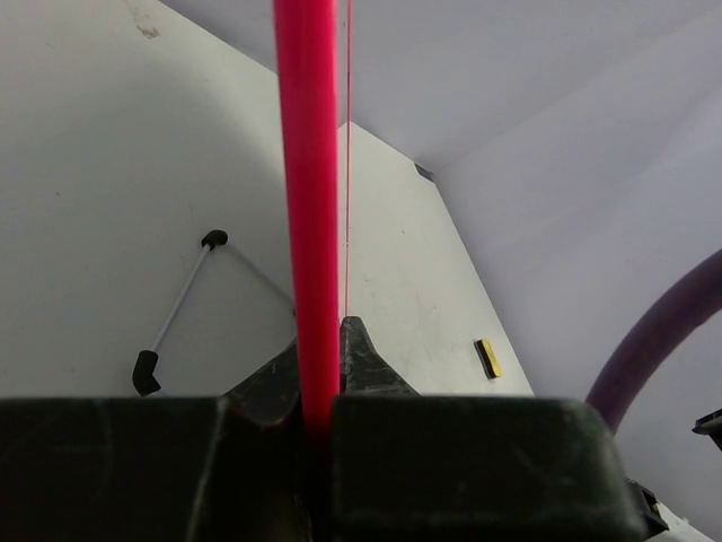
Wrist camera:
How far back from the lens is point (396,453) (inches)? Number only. 1.3
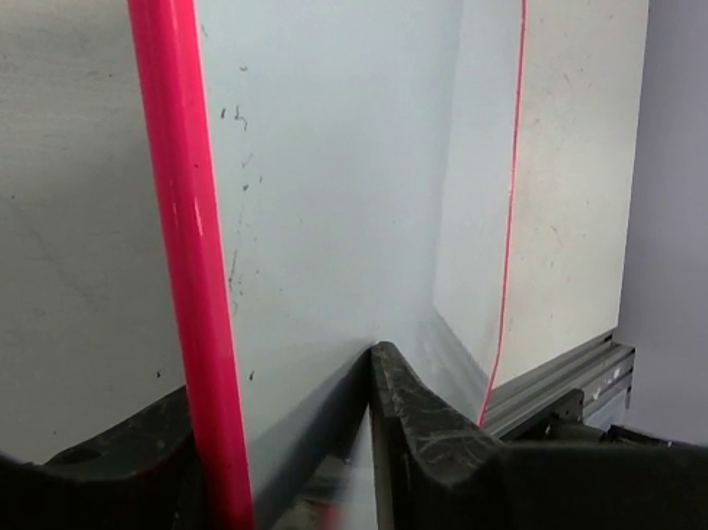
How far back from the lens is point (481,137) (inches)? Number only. 9.7
